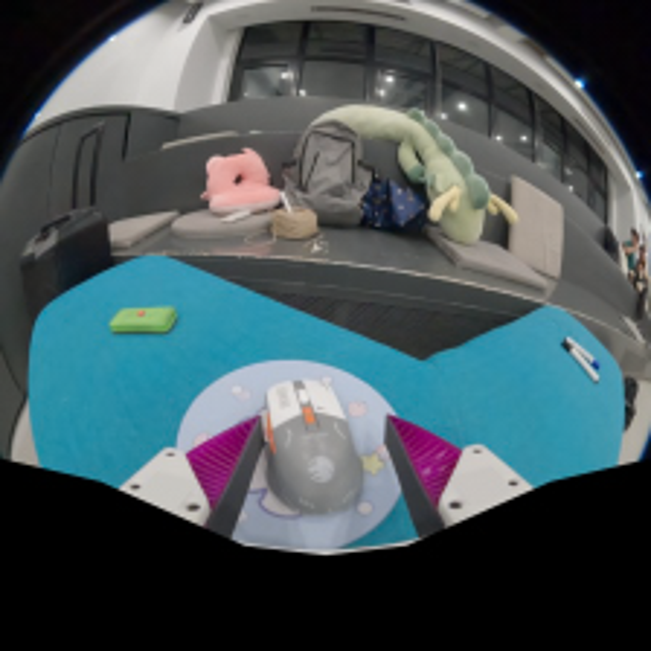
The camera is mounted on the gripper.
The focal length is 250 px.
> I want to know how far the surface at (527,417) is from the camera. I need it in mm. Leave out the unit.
223
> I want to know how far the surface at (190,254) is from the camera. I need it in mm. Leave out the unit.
587
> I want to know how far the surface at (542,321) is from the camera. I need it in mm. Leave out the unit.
473
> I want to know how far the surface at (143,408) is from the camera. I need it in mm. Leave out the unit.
197
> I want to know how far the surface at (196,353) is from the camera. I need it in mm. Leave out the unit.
278
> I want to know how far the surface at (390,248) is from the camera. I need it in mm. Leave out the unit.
760
